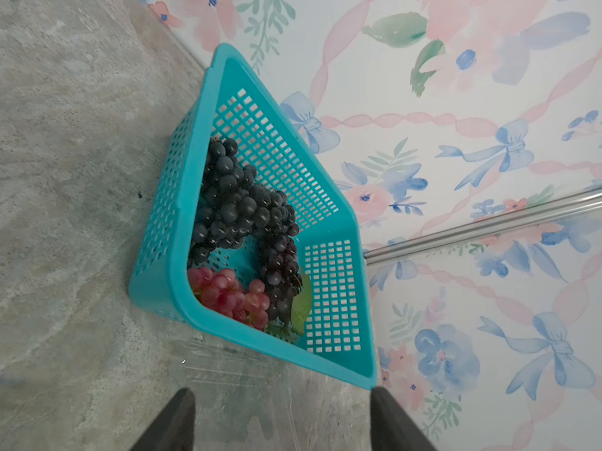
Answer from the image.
Prompt: If the end effector travels 20 centimeters straight along where it's pointed, does it stop short of the teal basket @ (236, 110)?
Response: yes

Prompt: Before grasping the teal basket, what lateral and vertical alignment move is needed?
Response: left: 5.4 centimeters, then up: 3.6 centimeters

